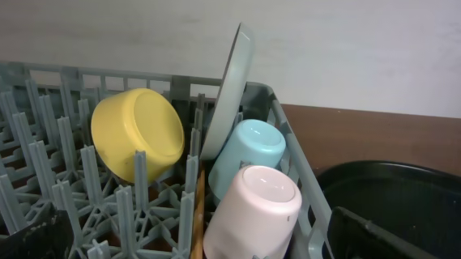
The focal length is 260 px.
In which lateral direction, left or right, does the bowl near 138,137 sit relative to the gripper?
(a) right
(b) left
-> b
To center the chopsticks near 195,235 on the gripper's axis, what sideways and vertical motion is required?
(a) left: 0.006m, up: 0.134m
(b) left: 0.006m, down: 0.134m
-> b
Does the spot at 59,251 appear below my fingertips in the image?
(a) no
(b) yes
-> b
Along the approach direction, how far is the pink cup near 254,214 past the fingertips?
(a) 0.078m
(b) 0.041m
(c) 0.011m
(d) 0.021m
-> a
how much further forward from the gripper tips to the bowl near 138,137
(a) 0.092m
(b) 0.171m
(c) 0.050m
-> b
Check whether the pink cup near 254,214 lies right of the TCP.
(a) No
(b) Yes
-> b
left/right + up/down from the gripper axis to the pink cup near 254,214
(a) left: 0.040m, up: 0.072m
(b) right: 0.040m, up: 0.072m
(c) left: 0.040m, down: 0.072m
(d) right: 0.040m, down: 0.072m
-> d
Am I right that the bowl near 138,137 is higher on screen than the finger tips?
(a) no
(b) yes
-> b
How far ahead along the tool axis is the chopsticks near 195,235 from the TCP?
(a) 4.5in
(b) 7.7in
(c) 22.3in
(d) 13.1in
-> a
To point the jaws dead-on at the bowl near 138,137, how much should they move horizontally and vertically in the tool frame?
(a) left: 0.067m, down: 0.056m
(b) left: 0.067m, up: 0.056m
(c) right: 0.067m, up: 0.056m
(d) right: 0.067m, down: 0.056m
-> a
